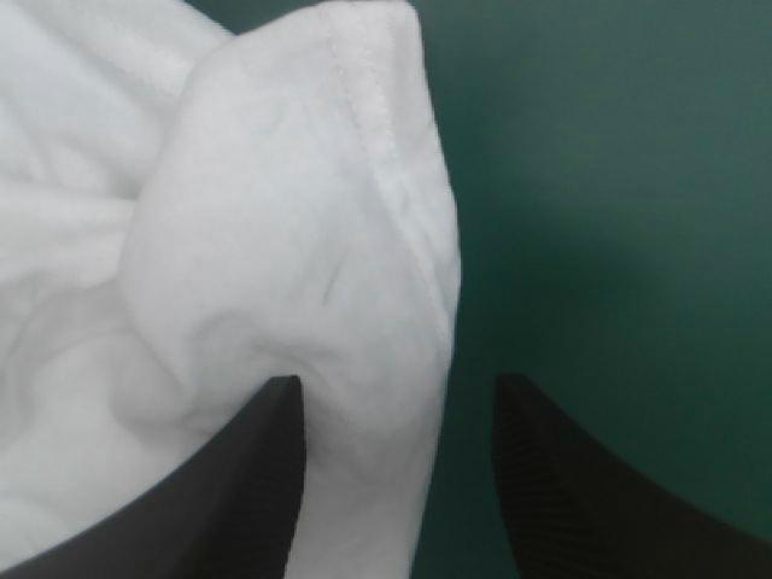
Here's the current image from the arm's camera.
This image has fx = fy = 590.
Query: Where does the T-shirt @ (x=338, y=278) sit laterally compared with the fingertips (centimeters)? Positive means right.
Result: -1.1
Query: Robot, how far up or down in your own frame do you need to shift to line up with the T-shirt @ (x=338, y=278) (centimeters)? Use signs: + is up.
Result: 2.5
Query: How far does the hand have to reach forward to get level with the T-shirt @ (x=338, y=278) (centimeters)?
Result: 1.6
